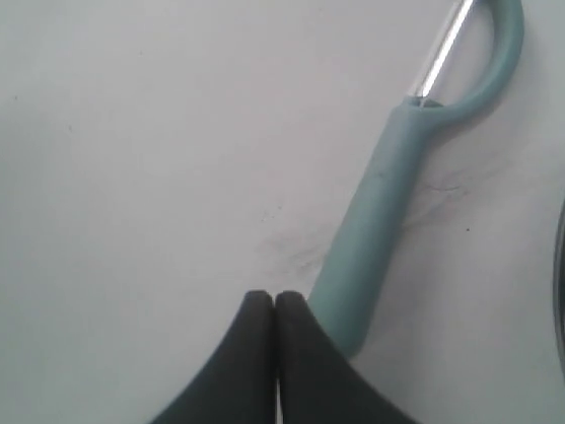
the surface at (495,234) distance to camera: 0.198 m.
the surface at (277,67) to the surface at (398,339) straight line: 0.116 m.
the surface at (423,357) to the surface at (495,234) dist: 0.055 m.
the surface at (449,264) camera distance: 0.198 m.
lens-to-surface at (277,67) distance: 0.193 m.
camera range to the surface at (81,165): 0.192 m.
